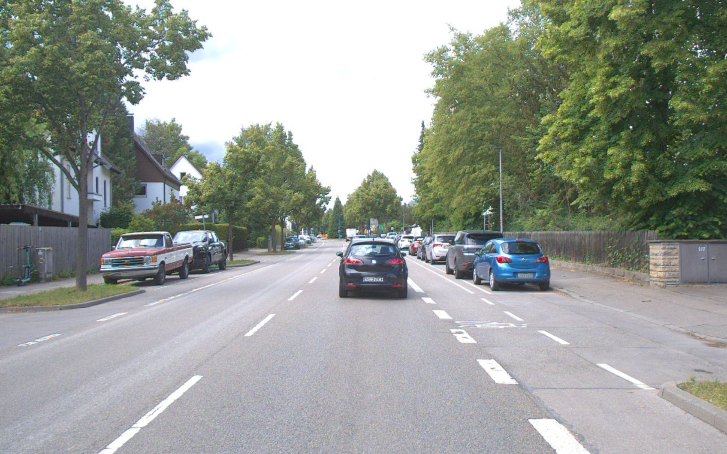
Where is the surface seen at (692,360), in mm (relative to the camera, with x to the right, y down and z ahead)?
(4244, 1640, 8804)

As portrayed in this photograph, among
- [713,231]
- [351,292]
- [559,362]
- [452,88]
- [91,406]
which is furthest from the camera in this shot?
[452,88]

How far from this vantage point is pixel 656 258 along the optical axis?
1871 centimetres

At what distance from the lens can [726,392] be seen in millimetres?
6358

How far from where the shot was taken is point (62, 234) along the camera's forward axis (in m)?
27.3

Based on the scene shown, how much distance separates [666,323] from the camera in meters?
12.6

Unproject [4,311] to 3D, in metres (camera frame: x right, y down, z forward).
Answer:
(-8.32, 1.88, 16.32)

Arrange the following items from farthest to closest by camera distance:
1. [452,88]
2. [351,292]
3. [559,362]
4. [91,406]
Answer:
[452,88]
[351,292]
[559,362]
[91,406]

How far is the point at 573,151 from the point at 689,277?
201 inches

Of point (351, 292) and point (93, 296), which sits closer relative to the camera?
point (351, 292)

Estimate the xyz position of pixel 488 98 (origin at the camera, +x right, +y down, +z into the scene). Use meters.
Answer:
(8.15, -7.94, 44.91)

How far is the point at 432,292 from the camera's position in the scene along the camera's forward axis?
744 inches

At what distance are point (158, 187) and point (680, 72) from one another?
4761cm

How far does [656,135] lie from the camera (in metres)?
19.2

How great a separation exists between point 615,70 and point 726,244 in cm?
543

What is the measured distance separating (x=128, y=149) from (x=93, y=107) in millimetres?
35057

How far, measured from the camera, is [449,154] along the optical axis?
142ft

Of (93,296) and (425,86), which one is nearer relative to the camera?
(93,296)

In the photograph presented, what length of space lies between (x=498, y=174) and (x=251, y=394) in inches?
1426

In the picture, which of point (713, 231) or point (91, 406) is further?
point (713, 231)

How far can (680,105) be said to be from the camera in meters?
17.6

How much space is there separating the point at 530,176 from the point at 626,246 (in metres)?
18.5

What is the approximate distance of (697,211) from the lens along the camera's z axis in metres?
19.1
